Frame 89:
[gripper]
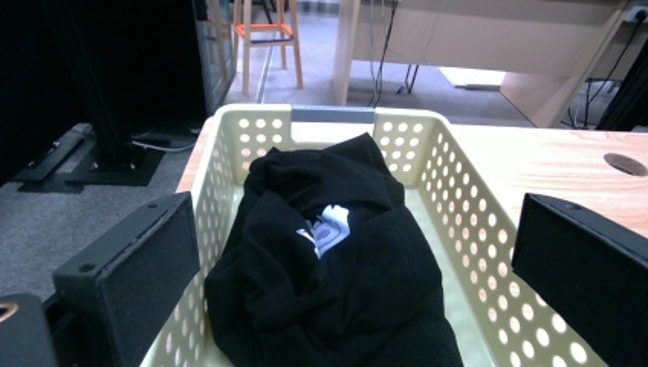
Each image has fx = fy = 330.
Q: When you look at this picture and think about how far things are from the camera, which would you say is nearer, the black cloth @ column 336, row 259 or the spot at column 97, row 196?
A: The black cloth @ column 336, row 259.
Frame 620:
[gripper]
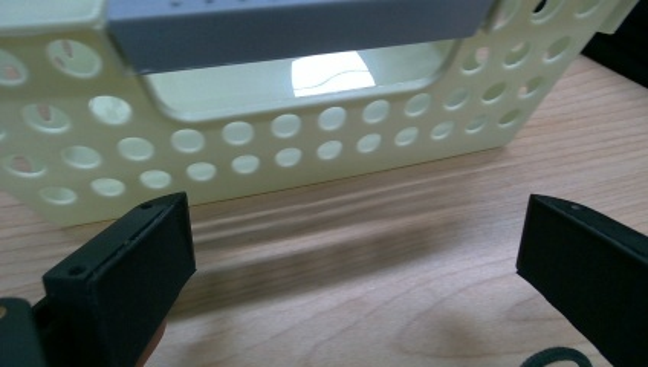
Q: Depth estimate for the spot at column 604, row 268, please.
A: About 2.6 in.
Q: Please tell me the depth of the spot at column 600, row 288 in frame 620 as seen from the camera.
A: About 2.7 in.
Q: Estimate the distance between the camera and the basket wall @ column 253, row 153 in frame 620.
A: About 4.3 in.
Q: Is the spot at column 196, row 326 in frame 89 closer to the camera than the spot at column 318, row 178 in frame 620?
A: No.
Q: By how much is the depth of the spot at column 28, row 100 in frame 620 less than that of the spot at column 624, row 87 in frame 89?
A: 49.7 in.
